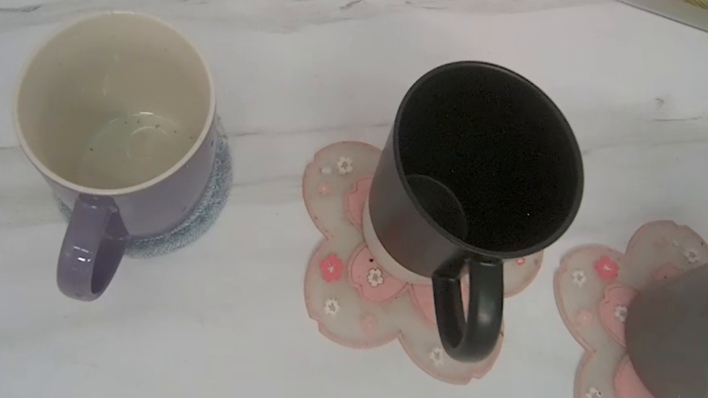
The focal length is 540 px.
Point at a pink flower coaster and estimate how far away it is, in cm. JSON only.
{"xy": [369, 308], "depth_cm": 31.0}
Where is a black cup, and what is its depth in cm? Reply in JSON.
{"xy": [481, 172], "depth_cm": 29.9}
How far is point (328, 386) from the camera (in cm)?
29.2
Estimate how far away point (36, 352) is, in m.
0.280
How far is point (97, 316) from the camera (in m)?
0.290
